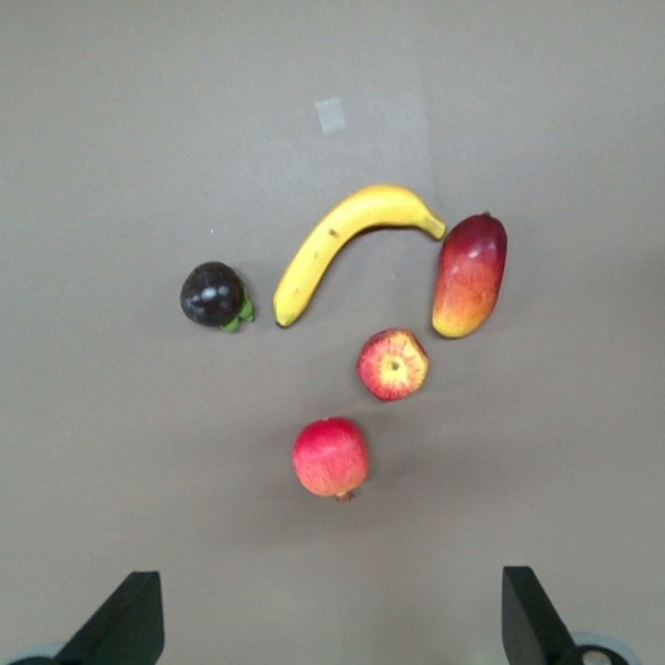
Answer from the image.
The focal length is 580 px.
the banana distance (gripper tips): 43 cm.
